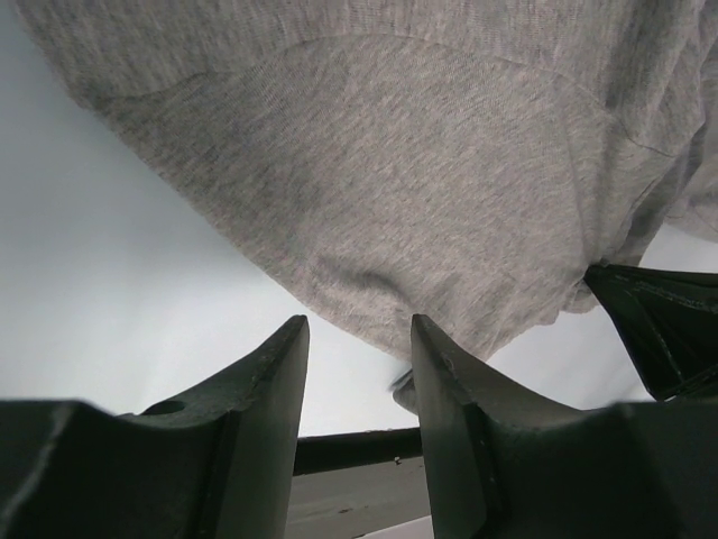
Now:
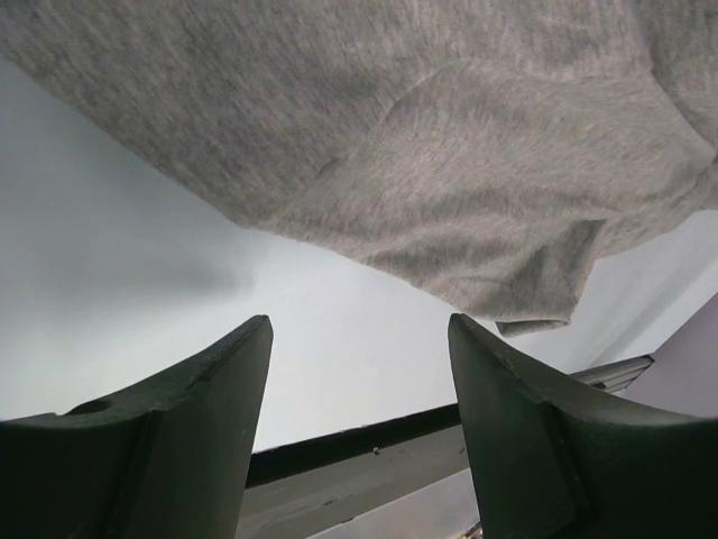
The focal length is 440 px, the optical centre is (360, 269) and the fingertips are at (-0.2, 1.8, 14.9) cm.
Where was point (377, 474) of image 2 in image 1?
[395, 487]
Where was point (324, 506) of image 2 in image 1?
[340, 515]
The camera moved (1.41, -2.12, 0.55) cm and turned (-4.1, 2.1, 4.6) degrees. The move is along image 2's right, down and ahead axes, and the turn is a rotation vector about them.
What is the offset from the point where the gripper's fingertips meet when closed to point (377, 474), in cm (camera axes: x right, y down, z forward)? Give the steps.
In image 1: (395, 487)
Lens distortion: small
Corrected for the turn = (395, 487) rotated by (4.1, -2.1, -4.6) degrees = (393, 446)
Parallax in y = 446 - 474 = -28 px
Pixels from centre = 446 - 269 = 177 px
Depth = (focal length * move down - pixels from centre * move ahead) / parallax = (440 * (-2.12) - 177 * 0.55) / (-28) = (-932.8 - 97.35) / (-28) = -1030.15 / (-28) = 36.8 cm
Right of the camera: about 1.5 cm
Down from the camera: about 17.3 cm
Offset = (right, down, depth) - fingertips = (1.5, 17.3, 36.8) - (-0.2, 1.8, 14.9) = (1.7, 15.5, 21.9) cm
Would closing now pinch that exact spot? no
